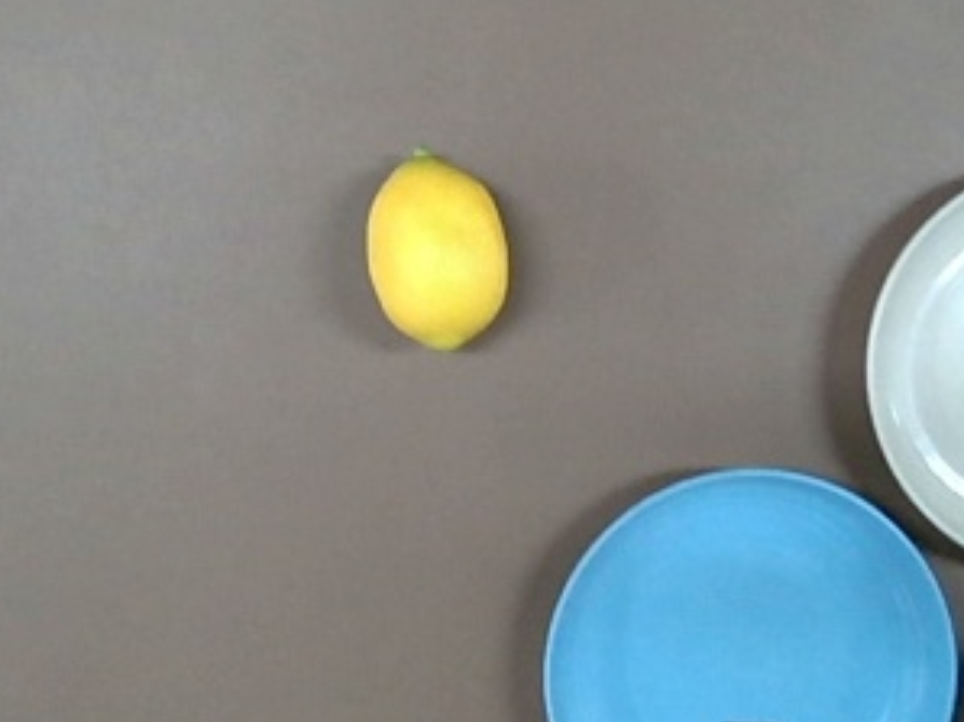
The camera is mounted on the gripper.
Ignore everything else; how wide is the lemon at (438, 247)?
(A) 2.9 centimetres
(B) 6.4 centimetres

(B)

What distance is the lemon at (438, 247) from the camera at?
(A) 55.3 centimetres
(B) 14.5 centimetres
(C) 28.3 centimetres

(A)

